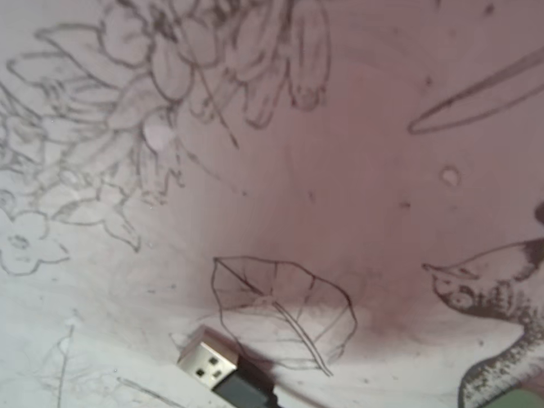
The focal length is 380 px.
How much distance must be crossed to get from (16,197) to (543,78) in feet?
0.352

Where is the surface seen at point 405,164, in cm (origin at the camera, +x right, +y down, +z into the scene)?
(2.7, -0.7, 8.1)

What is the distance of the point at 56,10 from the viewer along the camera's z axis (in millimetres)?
64

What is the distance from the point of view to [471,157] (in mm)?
81

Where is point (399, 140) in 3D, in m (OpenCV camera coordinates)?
(0.025, -0.012, 0.078)

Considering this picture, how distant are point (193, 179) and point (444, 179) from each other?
0.053m

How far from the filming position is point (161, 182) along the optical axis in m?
0.080

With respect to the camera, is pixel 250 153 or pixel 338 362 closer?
pixel 250 153

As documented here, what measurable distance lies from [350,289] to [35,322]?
0.276 ft

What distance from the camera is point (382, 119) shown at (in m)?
0.076

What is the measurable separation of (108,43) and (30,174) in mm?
32

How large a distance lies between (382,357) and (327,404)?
2.5cm

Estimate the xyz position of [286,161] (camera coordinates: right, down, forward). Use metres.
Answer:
(0.003, -0.008, 0.079)

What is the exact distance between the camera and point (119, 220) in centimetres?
8.3

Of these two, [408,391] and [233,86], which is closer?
[233,86]

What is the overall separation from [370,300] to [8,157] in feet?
0.290

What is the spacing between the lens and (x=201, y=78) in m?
0.071

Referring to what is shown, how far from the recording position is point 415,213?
8.6 centimetres

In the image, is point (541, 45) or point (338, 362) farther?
point (338, 362)

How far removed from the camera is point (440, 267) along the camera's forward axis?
9.4 cm

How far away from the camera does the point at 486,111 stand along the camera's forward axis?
0.251 feet
